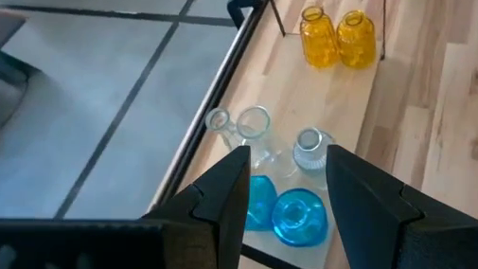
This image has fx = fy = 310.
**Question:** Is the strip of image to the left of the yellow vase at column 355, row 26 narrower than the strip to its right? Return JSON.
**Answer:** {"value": "no"}

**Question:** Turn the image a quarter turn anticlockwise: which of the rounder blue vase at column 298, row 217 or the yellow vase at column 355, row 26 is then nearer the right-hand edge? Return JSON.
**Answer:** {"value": "the rounder blue vase"}

